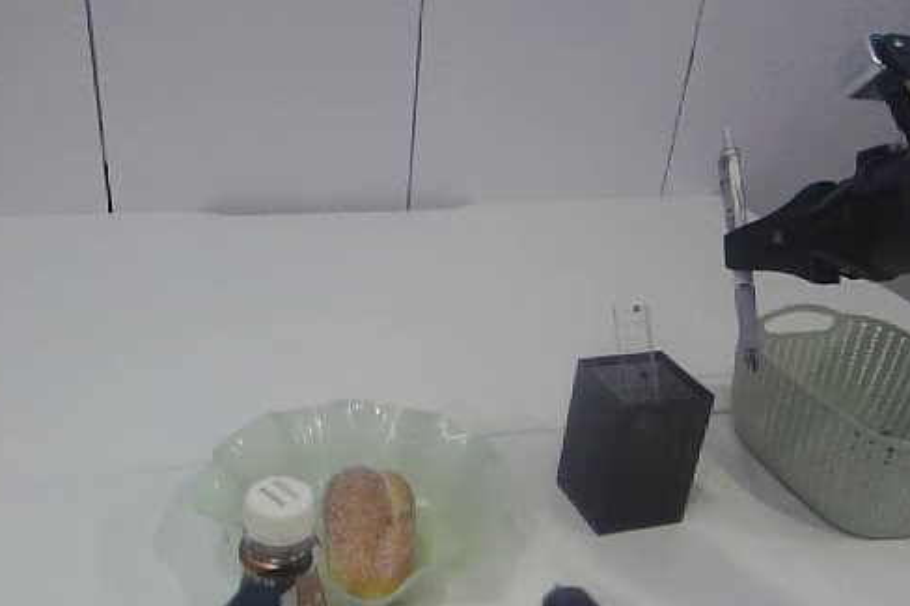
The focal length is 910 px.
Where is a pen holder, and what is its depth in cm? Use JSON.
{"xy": [638, 407], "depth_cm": 62.0}
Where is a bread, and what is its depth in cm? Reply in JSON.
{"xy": [368, 504], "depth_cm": 58.3}
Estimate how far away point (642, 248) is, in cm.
120.7
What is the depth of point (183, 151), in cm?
118.0
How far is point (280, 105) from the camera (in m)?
1.18
